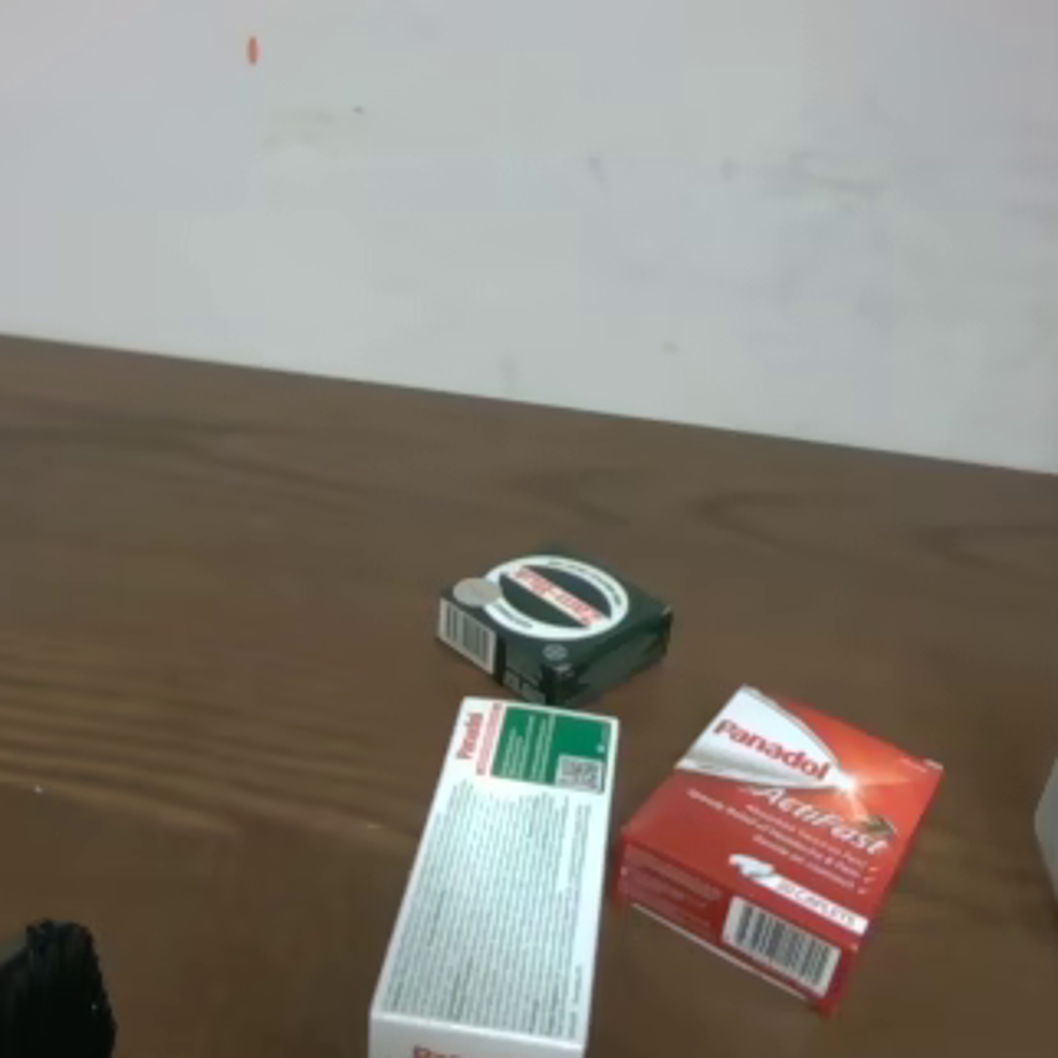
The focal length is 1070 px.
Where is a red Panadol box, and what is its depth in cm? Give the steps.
Pixel: (770, 832)
Opposite edges: (662, 786), (885, 890)
Size in the image = √((885 - 662)² + (890 - 786)²) = 246 px
Real size ≈ 6.8 cm
Depth = focal length × real size / size in the image = 1070 × 6.8 / 246 = 29.6 cm
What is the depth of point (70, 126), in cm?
54.0
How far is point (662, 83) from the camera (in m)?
0.514
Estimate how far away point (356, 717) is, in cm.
36.5
